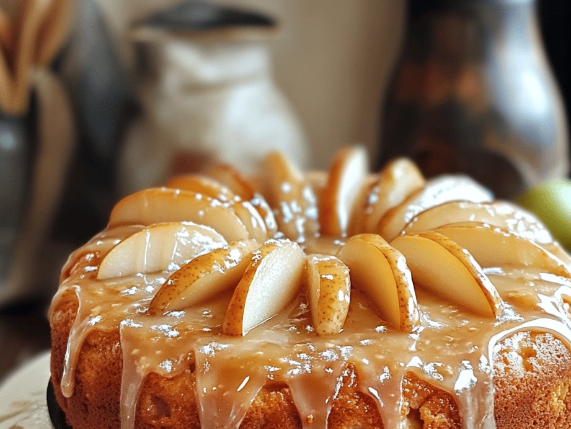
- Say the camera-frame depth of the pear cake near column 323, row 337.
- 0.524m.
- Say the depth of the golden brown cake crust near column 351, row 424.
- 0.513m.
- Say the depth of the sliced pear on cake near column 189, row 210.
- 0.603m.
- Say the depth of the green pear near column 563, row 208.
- 0.860m.
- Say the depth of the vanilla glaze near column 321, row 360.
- 0.511m.
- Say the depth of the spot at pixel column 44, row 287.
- 1.058m.
